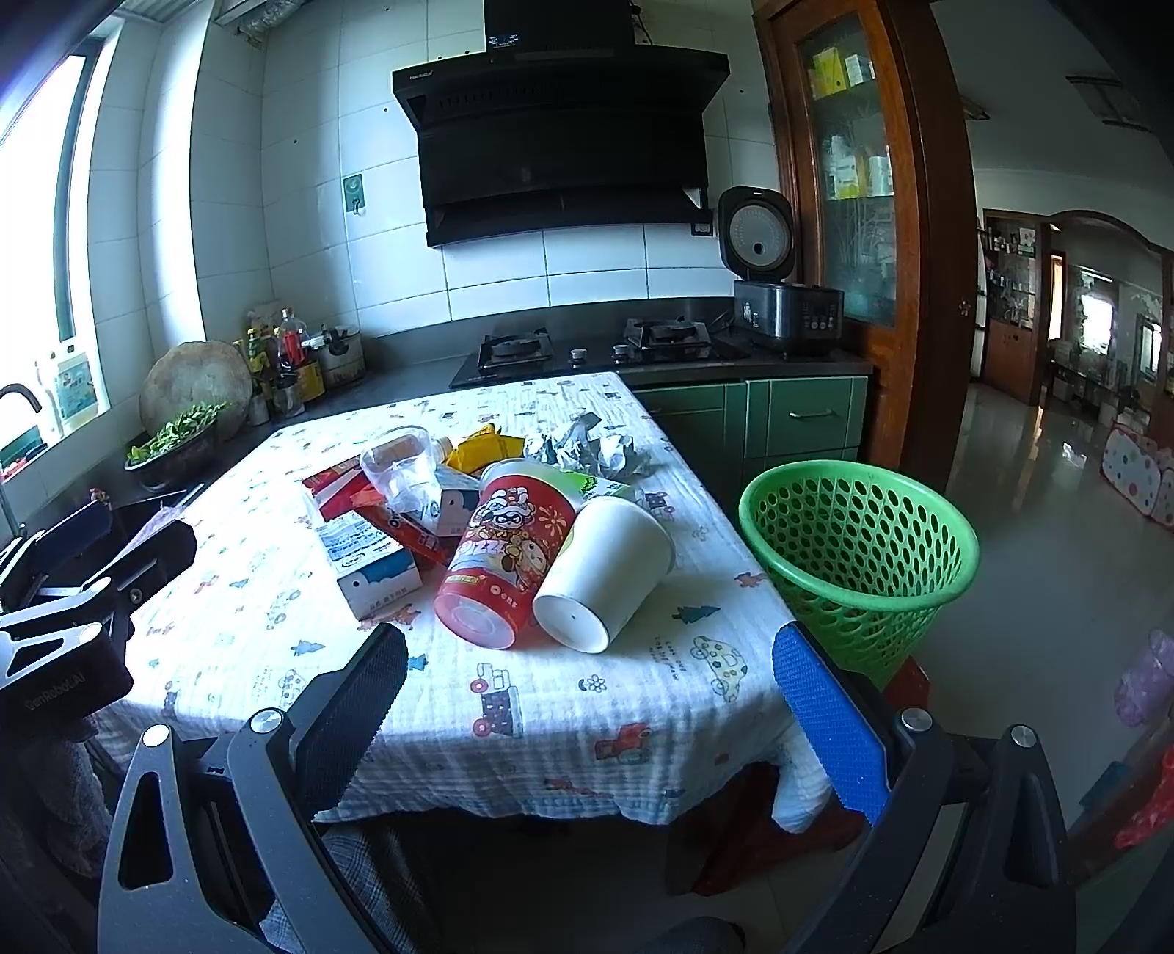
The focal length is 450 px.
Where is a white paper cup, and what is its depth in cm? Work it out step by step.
Pixel: (604, 568)
Edges: (549, 634), (647, 512)
Apparent size = √((647 − 549)² + (634 − 512)²) = 156 px
Physical size ≈ 9.9 cm
Distance = focal length × physical size / apparent size = 450 × 9.9 / 156 = 28.6 cm
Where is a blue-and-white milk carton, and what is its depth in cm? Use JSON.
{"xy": [370, 562], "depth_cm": 30.7}
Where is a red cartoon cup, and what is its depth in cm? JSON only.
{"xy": [507, 558], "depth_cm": 27.2}
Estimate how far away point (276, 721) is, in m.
0.06
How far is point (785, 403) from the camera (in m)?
1.04
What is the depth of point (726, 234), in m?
1.12
